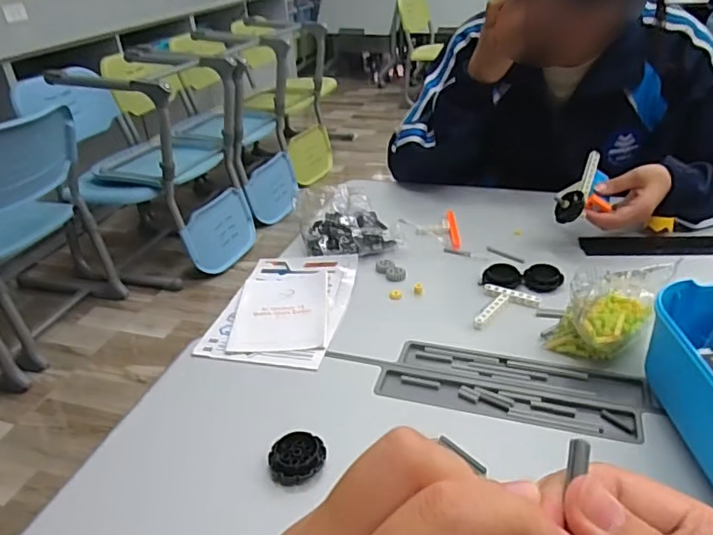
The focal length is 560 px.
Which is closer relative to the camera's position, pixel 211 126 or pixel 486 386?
pixel 486 386

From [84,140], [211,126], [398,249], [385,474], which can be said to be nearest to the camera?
[385,474]

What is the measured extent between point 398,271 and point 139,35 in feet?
6.42

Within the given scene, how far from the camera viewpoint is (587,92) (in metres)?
0.91

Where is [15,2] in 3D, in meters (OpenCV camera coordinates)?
(-1.286, -0.999, 2.095)

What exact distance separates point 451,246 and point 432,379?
0.26m

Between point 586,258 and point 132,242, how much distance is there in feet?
5.51

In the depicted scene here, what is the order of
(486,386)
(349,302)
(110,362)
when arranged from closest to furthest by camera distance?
(486,386) → (349,302) → (110,362)

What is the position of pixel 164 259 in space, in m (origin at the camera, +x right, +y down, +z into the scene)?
(-0.757, -0.032, 2.194)

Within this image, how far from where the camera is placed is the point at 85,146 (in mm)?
1812

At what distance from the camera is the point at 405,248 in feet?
2.52

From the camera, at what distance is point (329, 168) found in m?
2.43

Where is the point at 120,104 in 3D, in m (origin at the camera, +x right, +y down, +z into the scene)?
(-0.784, -0.543, 1.845)

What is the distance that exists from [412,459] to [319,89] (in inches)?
94.00

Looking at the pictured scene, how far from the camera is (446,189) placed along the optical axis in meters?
0.96

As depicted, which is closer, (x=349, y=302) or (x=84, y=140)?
(x=349, y=302)

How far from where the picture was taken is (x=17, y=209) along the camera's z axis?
1386 mm

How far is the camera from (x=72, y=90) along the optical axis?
1.72 m

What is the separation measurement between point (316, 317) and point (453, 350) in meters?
0.16

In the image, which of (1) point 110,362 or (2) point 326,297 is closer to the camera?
(2) point 326,297

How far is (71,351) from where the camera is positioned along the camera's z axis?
1.53 metres

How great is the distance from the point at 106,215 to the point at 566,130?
1802 millimetres

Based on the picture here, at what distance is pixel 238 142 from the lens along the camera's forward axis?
1895mm
